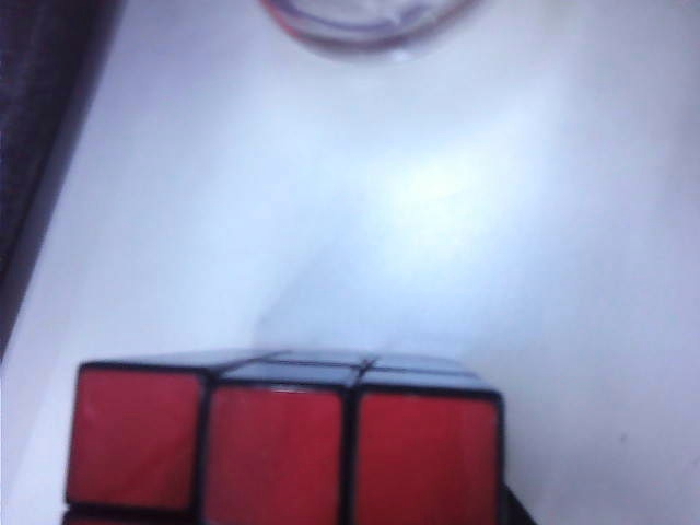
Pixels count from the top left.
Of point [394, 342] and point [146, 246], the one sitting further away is point [146, 246].
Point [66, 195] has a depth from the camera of 0.152 m.
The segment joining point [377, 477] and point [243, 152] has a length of 0.103 m.
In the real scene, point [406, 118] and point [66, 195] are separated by 0.105 m, point to point.
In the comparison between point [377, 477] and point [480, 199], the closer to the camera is point [377, 477].
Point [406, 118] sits 0.130 m from the camera.
